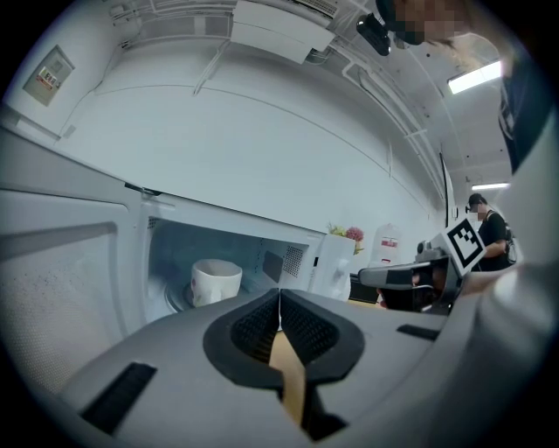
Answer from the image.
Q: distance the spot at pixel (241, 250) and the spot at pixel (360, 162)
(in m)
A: I'd say 1.72 m.
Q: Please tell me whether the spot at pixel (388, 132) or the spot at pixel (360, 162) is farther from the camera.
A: The farther one is the spot at pixel (388, 132).
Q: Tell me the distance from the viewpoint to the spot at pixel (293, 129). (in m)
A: 1.12 m or so.
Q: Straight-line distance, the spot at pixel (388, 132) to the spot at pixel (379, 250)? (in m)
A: Straight line: 2.18 m.
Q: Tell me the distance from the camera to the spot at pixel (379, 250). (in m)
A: That's 1.39 m.
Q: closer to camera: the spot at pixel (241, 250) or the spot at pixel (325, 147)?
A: That would be the spot at pixel (241, 250).
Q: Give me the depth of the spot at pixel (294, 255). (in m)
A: It's roughly 0.31 m from the lens.
